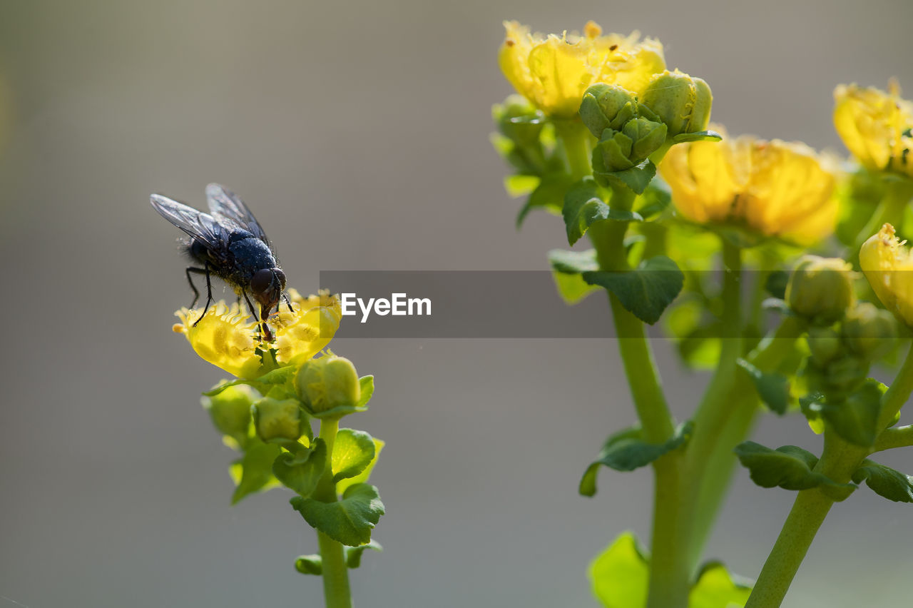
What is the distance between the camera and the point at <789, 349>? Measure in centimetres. 7.3
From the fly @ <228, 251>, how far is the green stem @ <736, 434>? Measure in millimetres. 33
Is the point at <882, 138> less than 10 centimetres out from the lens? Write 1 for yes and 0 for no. 1
